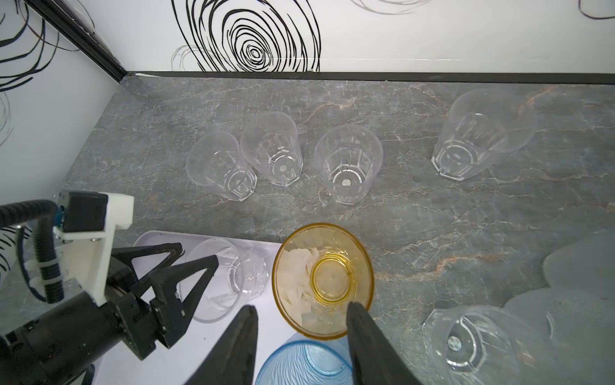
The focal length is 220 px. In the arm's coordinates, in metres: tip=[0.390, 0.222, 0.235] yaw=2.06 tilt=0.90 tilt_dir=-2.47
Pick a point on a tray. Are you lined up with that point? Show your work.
Tray: pixel (169, 365)
Going straight down, the gripper lands at: (334, 298)
Error right in the picture: about -0.237 m
Error up in the picture: about -0.082 m
Picture right, in the arm's axes = (cos(yaw), sin(yaw)) = (cos(2.06), sin(2.06)) = (-0.470, 0.883)
Picture up, in the arm's axes = (-sin(yaw), cos(yaw)) = (-0.883, -0.470)
Move = error right * picture right + error up * picture up = -0.237 * (-0.470, 0.883) + (-0.082) * (-0.883, -0.470) = (0.184, -0.171) m
Target = tip + move = (0.390, 0.222) + (0.184, -0.171) = (0.574, 0.051) m
Length of the move = sqrt(0.184^2 + (-0.171)^2) = 0.251 m
Lined up (within 0.02 m)? 0.251 >= 0.02, so no
